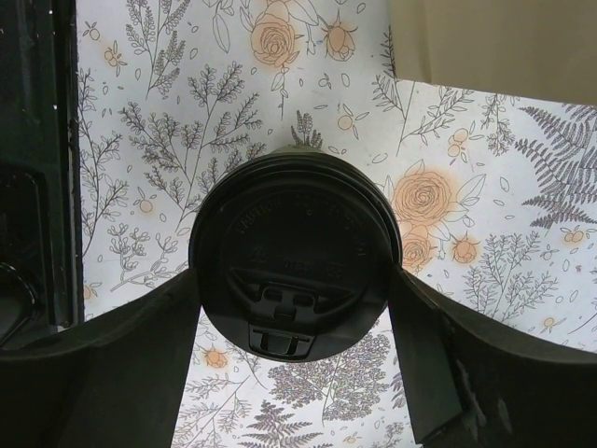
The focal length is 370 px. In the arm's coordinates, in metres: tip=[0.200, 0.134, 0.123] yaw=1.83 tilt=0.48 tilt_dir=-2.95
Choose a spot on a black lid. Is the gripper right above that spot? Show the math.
Black lid: pixel (295, 240)
Going straight down, the gripper lands at: (295, 275)
Offset right in the image ≈ 0.000 m
Offset up in the image ≈ 0.018 m
Image right, in the arm's axes = (cos(yaw), sin(yaw)) = (cos(1.83), sin(1.83)) = (-0.256, 0.967)
Image up, in the arm's axes = (-sin(yaw), cos(yaw)) = (-0.967, -0.256)
Move = offset right × image right + offset up × image up = 0.000 × (-0.256, 0.967) + 0.018 × (-0.967, -0.256) = (-0.017, -0.005) m
Target = tip + move = (0.200, 0.134) + (-0.017, -0.005) = (0.183, 0.129) m
Distance to move = √((-0.017)² + (-0.005)²) = 0.018 m
Lined up (within 0.02 m)? 0.018 < 0.02, so yes
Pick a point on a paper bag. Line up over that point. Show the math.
Paper bag: pixel (532, 49)
Going straight down, the gripper lands at: (295, 275)
Offset right in the image ≈ 0.061 m
Offset up in the image ≈ 0.081 m
Image right, in the arm's axes = (cos(yaw), sin(yaw)) = (cos(1.83), sin(1.83)) = (-0.256, 0.967)
Image up, in the arm's axes = (-sin(yaw), cos(yaw)) = (-0.967, -0.256)
Move = offset right × image right + offset up × image up = 0.061 × (-0.256, 0.967) + 0.081 × (-0.967, -0.256) = (-0.094, 0.038) m
Target = tip + move = (0.200, 0.134) + (-0.094, 0.038) = (0.106, 0.172) m
Distance to move = √((-0.094)² + 0.038²) = 0.101 m
Already lined up (within 0.02 m)? 0.101 ≥ 0.02, so no
